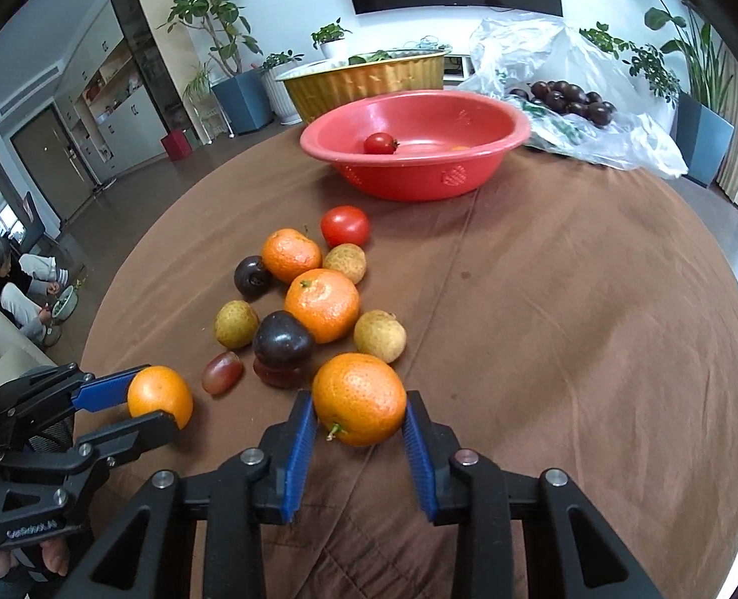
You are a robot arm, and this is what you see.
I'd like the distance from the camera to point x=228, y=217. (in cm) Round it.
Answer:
28cm
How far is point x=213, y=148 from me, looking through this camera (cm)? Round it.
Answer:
220cm
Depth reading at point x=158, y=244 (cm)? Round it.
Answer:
29cm
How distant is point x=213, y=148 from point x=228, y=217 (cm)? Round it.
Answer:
259cm
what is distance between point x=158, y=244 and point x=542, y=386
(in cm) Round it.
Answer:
38cm
